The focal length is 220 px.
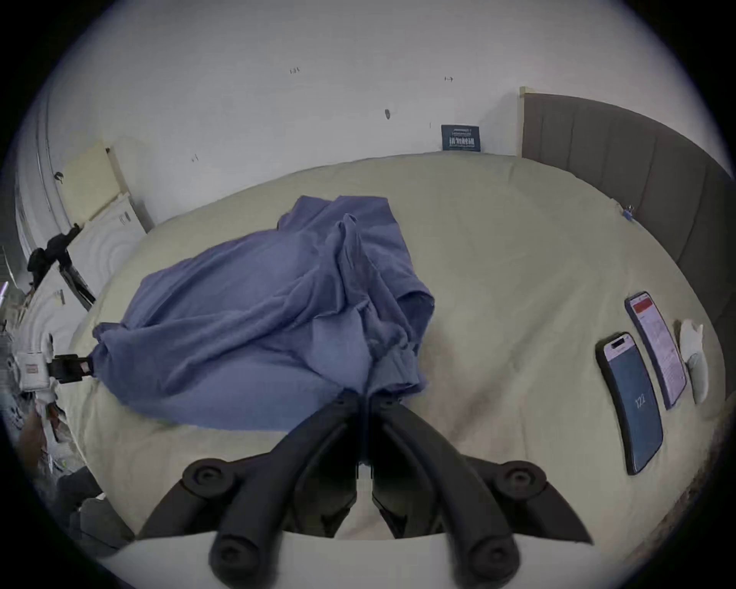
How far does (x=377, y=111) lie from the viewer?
674 millimetres

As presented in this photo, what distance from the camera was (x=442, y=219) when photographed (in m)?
0.31

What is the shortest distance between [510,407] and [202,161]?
4.489 ft

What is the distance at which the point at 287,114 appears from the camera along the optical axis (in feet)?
2.18

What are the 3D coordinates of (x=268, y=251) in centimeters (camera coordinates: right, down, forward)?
(-12.5, -5.4, 25.2)

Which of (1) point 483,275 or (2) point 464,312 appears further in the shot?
(1) point 483,275

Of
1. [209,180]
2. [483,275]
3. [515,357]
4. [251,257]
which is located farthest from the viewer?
[209,180]

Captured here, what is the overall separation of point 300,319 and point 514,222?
0.33 meters

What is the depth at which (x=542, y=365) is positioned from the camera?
0.14m

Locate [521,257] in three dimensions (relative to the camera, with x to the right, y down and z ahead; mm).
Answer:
(192, -48, 228)

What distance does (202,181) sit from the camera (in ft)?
2.71

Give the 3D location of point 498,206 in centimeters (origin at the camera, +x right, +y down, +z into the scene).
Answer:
(23.3, -15.8, 32.3)

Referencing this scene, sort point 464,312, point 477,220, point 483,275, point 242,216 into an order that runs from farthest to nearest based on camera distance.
point 242,216 > point 477,220 > point 483,275 > point 464,312

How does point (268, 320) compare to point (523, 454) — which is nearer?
point (523, 454)

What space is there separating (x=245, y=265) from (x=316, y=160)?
31.33 inches

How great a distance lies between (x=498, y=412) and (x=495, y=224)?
0.27 metres

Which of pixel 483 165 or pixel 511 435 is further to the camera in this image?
pixel 483 165

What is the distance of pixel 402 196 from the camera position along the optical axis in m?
0.40

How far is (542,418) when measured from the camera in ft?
0.37

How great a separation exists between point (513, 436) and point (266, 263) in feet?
0.96

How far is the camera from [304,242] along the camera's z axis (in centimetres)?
25.1

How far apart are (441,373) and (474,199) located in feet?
1.11

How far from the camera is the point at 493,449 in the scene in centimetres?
11.0
